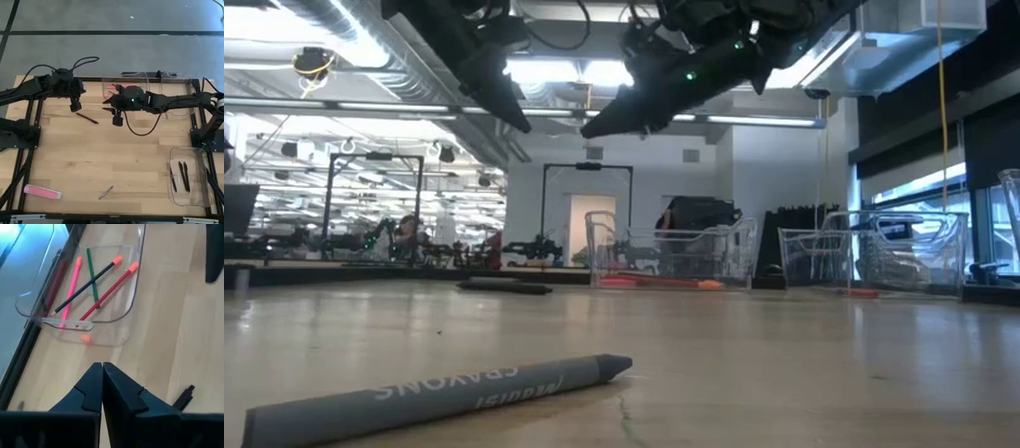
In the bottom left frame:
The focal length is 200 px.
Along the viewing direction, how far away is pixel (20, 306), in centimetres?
It's roughly 38.2 centimetres from the lens.

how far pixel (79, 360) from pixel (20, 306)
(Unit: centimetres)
~16.7 centimetres

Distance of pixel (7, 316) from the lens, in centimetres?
Close to 149.2 centimetres.

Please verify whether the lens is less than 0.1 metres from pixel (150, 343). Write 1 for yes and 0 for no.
0

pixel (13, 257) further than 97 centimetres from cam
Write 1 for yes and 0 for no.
1

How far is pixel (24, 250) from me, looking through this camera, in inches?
Its depth is about 71.2 inches.

